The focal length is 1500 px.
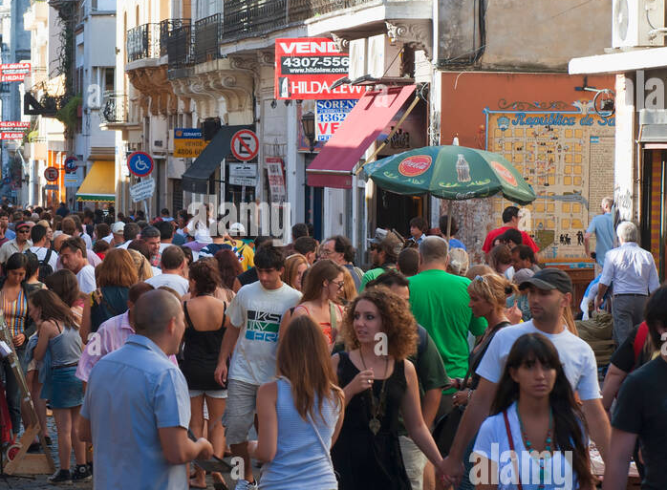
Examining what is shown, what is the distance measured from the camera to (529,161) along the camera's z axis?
22.4 m

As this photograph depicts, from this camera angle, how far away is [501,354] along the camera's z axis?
7.16 metres

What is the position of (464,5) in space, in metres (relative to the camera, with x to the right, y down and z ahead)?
(1.90, -3.48, 22.06)

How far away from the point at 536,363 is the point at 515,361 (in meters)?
0.09

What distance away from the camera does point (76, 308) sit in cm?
1218

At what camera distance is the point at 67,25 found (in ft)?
227

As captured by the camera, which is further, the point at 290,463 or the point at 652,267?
the point at 652,267

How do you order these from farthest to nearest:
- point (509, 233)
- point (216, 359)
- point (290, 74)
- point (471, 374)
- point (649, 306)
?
point (290, 74), point (509, 233), point (216, 359), point (471, 374), point (649, 306)

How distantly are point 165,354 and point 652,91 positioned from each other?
12699mm

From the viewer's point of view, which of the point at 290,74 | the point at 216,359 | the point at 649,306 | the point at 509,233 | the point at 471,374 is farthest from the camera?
the point at 290,74

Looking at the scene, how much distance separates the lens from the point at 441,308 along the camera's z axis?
9.71m

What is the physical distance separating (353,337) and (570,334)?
1062mm

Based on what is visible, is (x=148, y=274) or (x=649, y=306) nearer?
(x=649, y=306)

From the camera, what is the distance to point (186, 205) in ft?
133

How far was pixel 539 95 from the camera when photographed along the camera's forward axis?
885 inches

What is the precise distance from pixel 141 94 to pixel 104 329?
3873 centimetres

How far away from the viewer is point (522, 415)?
18.9 feet

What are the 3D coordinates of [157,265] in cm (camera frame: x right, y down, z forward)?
(-195, 22, 1653)

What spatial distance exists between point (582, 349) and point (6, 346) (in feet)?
20.4

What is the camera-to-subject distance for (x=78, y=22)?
66.0 m

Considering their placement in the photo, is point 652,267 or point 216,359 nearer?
point 216,359

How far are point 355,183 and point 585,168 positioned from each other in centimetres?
438

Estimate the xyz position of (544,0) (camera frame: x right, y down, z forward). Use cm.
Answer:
(310, -361, 2251)
